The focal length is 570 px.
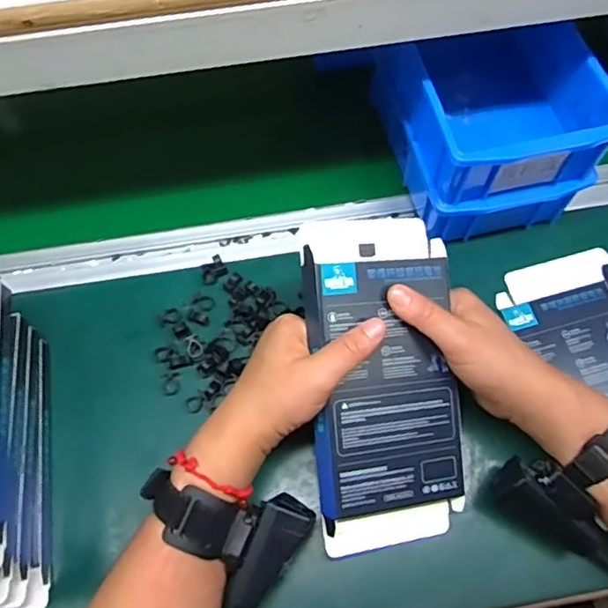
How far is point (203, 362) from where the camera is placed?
44.6 cm

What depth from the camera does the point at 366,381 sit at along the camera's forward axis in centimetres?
37.8

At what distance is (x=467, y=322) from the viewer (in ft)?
1.229

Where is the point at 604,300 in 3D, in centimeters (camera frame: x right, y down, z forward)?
(25.0, -0.3, 47.7)

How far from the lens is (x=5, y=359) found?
1.317 ft

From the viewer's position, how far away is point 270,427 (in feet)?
1.162

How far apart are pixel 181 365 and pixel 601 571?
13.31 inches

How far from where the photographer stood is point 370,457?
1.236 ft

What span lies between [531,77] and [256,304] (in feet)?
1.001

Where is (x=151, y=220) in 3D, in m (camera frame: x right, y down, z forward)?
(-0.205, -0.111, 0.766)

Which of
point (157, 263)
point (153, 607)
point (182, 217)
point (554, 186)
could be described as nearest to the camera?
point (153, 607)

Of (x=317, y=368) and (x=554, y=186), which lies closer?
(x=317, y=368)

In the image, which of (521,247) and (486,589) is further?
(521,247)

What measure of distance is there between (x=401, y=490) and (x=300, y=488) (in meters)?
0.081

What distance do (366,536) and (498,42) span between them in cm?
42.3

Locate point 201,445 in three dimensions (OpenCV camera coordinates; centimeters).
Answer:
(-6.5, 9.0, 36.4)

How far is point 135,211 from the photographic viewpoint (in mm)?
770

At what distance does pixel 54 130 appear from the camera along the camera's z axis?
0.779 m

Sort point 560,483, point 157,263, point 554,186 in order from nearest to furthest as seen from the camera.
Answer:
1. point 560,483
2. point 554,186
3. point 157,263

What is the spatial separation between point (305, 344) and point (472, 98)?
273 mm

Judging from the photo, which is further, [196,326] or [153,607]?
[196,326]

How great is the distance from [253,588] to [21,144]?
2.193ft

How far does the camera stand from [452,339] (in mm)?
371
